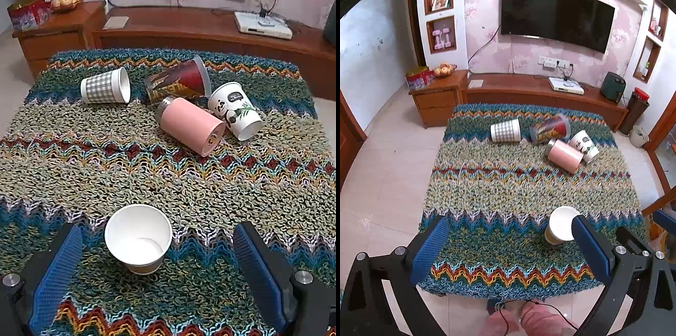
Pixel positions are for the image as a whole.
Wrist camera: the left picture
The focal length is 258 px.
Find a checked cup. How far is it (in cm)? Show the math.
Location: (107, 86)
Edges: (105, 72), (105, 104)
Apparent size = 104 - 72 = 32 px
Real size: about 6.1 cm
Depth = focal length * real size / apparent size = 258 * 6.1 / 32 = 49.2 cm
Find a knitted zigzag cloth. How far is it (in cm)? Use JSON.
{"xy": [154, 173], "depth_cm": 40.7}
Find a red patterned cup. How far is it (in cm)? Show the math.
Location: (180, 81)
Edges: (149, 99), (208, 74)
Apparent size = sqrt((208 - 149)^2 + (99 - 74)^2) = 64 px
Real size: about 11.6 cm
Depth = focal length * real size / apparent size = 258 * 11.6 / 64 = 46.8 cm
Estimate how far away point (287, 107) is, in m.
0.484
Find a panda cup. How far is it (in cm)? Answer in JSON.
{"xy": [235, 111], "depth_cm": 40.4}
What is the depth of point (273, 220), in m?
0.349
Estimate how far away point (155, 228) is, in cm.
27.4
